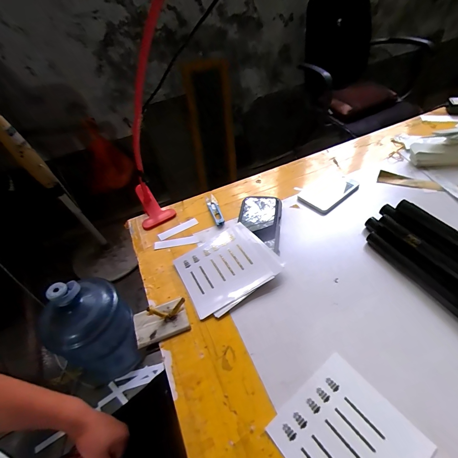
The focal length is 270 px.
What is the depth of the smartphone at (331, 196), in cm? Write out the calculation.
Edge pixels: (297, 199), (358, 183)
Actual size parallel to the image plane ≈ 13.7 cm
Size in the image = sqrt((358 - 297)^2 + (199 - 183)^2) = 63 px
Distance = focal length * actual size / size in the image = 270 * 13.7 / 63 = 58.7 cm
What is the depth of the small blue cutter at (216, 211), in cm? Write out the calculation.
Edge pixels: (209, 196), (222, 226)
Actual size parallel to the image plane ≈ 6.9 cm
Size in the image = sqrt((222 - 209)^2 + (226 - 196)^2) = 33 px
Distance = focal length * actual size / size in the image = 270 * 6.9 / 33 = 56.5 cm
